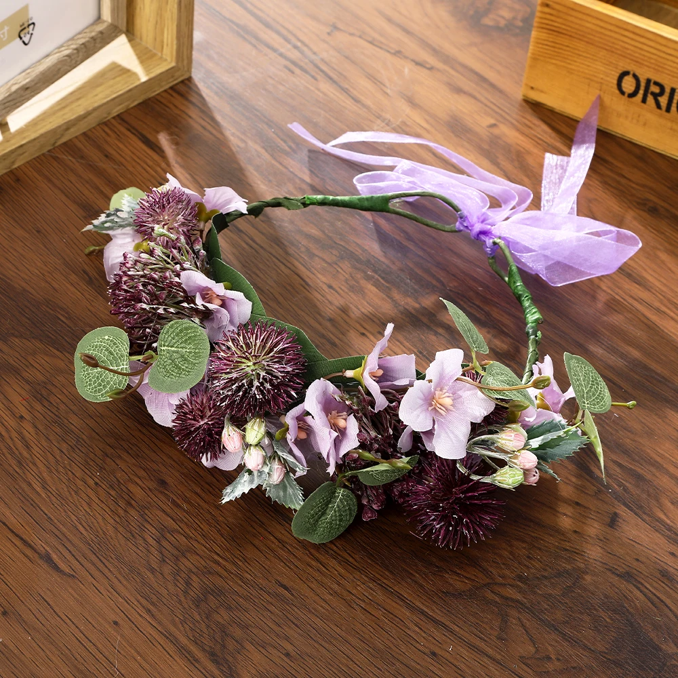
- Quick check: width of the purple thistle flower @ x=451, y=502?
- 3.9 cm
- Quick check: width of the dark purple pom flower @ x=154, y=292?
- 4.7 cm
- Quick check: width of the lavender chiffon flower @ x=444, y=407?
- 4.2 cm
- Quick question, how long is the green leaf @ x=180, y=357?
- 3.0 cm
